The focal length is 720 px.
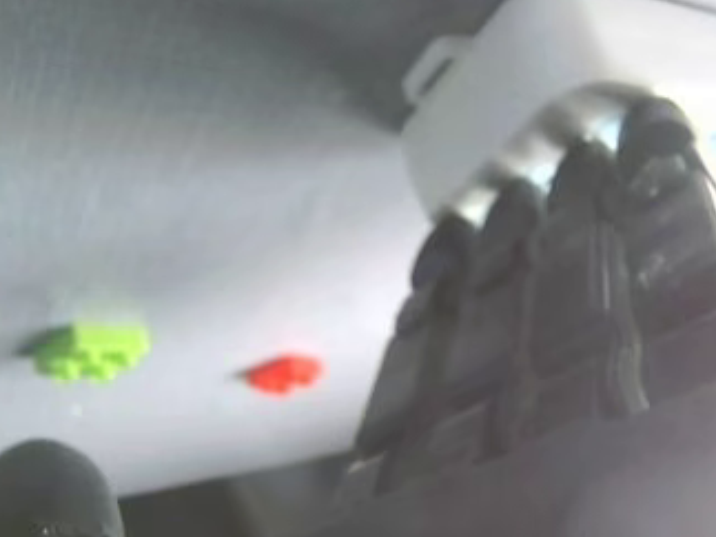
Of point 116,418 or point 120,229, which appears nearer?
point 120,229

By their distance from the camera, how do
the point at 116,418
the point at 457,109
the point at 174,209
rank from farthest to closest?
1. the point at 116,418
2. the point at 174,209
3. the point at 457,109

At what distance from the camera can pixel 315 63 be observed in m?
0.22

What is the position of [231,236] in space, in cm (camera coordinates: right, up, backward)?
(-5.2, 1.3, -30.3)

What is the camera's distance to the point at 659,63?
197 mm

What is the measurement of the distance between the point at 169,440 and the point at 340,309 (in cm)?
27.4

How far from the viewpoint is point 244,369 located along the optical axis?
0.49 metres

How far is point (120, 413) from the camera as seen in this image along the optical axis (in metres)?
0.50

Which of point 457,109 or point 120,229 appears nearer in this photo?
point 457,109

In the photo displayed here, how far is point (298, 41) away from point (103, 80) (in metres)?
0.05

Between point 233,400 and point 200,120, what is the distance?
0.37 m

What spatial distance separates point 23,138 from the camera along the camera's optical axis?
0.21 meters

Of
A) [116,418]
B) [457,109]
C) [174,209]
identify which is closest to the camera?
[457,109]

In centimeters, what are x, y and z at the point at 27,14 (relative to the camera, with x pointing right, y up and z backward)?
(-7.5, 5.8, -17.5)

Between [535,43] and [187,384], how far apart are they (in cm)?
36.1

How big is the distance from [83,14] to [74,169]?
6.6 centimetres

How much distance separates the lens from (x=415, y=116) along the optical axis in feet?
0.77

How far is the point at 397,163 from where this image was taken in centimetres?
28.2

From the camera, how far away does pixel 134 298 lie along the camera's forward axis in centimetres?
33.4

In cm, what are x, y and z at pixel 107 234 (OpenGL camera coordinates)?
(-9.2, 1.2, -27.4)

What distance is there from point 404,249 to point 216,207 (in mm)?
120

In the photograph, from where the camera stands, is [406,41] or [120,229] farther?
[120,229]

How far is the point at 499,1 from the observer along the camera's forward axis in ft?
0.69
